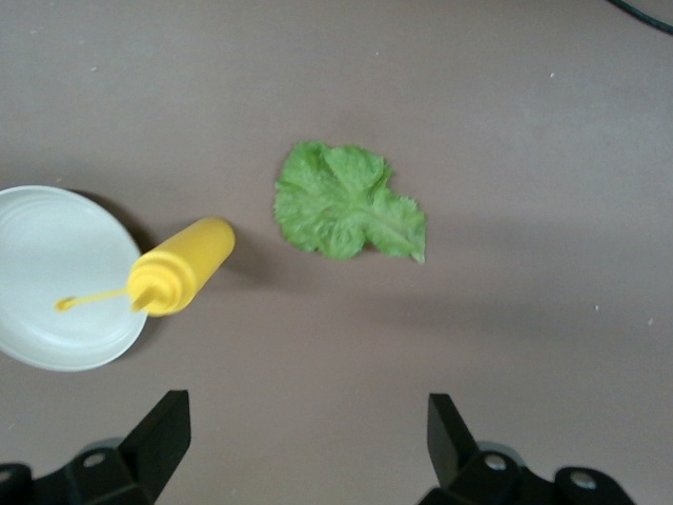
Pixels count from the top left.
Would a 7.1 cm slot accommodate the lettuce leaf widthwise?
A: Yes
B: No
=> B
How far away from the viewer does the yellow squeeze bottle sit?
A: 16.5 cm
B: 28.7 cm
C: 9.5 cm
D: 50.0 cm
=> B
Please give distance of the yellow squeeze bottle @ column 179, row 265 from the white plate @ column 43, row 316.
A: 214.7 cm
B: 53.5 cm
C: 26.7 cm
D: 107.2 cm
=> C
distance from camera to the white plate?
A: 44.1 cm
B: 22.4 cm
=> A
